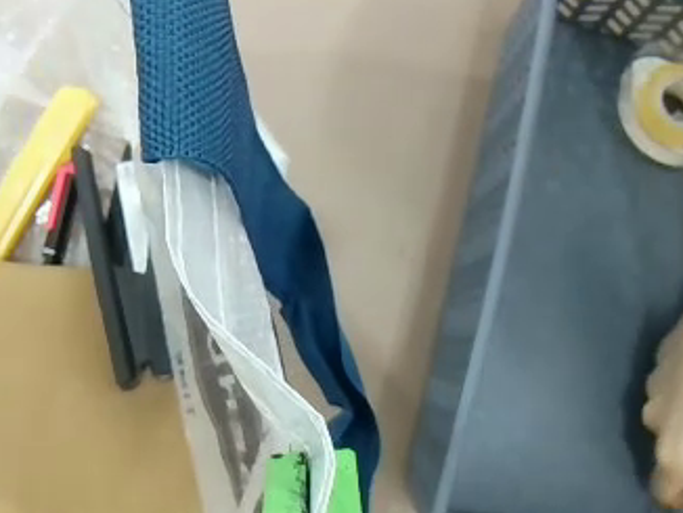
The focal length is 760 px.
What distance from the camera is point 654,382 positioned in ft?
1.292

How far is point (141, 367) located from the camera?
13.92 inches

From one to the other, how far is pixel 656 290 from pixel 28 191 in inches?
13.81

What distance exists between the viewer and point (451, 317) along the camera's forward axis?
37.0cm

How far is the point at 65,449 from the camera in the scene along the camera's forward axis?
312 millimetres

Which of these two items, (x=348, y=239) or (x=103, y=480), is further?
(x=348, y=239)

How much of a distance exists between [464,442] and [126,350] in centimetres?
18.7

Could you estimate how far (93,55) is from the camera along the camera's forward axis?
1.319 feet

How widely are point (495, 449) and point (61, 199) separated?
0.266m

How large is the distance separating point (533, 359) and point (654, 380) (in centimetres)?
7.0

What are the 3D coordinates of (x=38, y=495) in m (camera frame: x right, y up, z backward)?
(-0.126, -0.098, -0.288)

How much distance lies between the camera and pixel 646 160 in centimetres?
43.1

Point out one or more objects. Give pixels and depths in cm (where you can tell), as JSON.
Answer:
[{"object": "navy strap", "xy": [231, 162]}, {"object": "tape roll", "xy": [669, 105], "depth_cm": 41.8}, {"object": "grey basket", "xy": [543, 331], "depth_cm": 41.7}]

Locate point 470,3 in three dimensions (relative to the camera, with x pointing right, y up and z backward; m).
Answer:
(0.078, 0.153, -0.440)

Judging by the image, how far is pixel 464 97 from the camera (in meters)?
0.433

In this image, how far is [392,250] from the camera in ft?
1.365

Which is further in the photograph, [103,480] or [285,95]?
[285,95]
